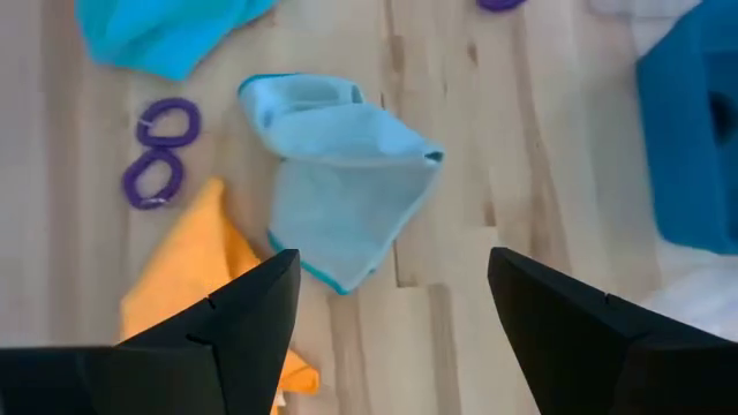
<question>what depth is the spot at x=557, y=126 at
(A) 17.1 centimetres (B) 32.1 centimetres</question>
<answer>(B) 32.1 centimetres</answer>
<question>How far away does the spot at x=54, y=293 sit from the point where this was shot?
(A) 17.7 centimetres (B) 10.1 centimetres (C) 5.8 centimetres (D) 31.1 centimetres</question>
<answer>(D) 31.1 centimetres</answer>
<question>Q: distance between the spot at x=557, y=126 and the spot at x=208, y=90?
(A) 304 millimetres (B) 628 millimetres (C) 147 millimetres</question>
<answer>(A) 304 millimetres</answer>
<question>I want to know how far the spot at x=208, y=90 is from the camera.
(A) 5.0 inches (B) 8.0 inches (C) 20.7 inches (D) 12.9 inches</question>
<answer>(D) 12.9 inches</answer>
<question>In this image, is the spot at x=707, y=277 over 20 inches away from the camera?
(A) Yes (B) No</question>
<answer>(B) No</answer>
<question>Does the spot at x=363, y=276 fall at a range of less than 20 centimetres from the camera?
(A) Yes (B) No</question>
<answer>(B) No</answer>
